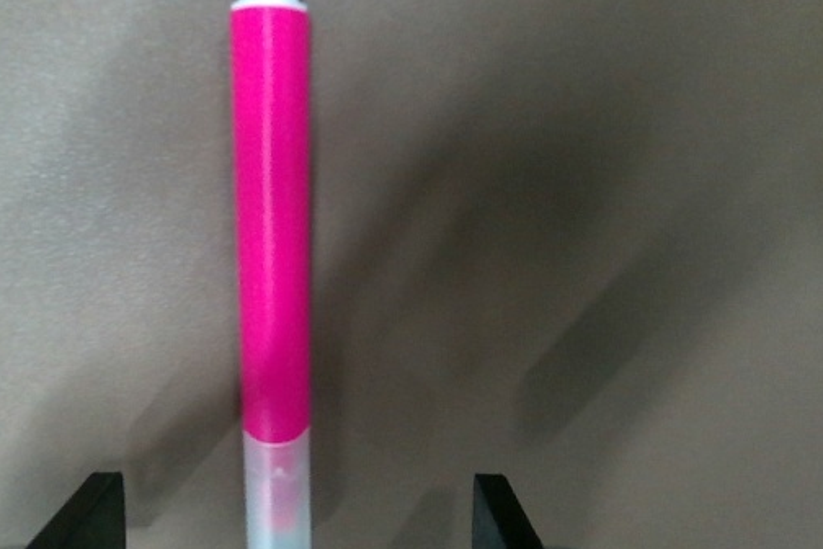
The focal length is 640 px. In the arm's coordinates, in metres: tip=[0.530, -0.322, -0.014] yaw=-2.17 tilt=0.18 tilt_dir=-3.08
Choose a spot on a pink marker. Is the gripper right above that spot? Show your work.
Pink marker: at (266, 17)
Where the gripper would land: (300, 491)
Gap right in the picture ≈ -0.004 m
Gap up in the picture ≈ 0.115 m
Picture right, in the arm's axes = (cos(yaw), sin(yaw)) = (cos(-2.17), sin(-2.17)) = (-0.564, -0.826)
Picture up, in the arm's axes = (-sin(yaw), cos(yaw)) = (0.826, -0.564)
Move = gap right · picture right + gap up · picture up = -0.004 · (-0.564, -0.826) + 0.115 · (0.826, -0.564) = (0.097, -0.062) m
Target = tip + move = (0.530, -0.322) + (0.097, -0.062) = (0.627, -0.384) m
Length of the move = √(0.097² + (-0.062)²) = 0.115 m
Lined up (within 0.02 m)? 0.115 ≥ 0.02, so no
